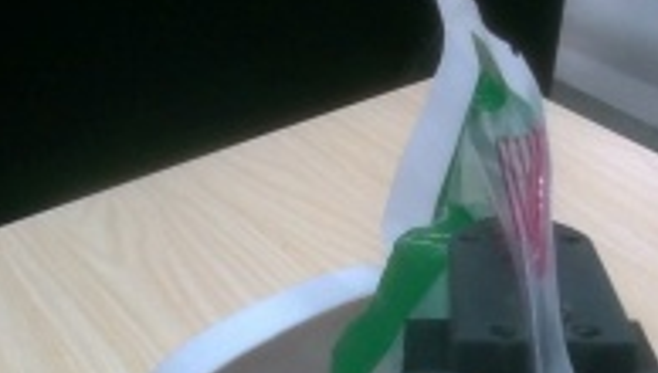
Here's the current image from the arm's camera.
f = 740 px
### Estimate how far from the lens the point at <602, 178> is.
19.6 in

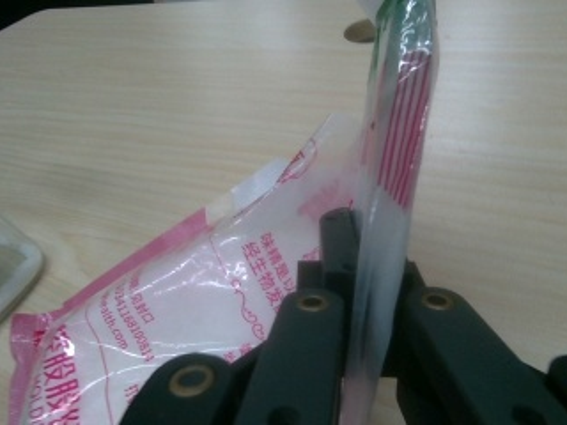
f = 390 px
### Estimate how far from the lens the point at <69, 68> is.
16.4 in

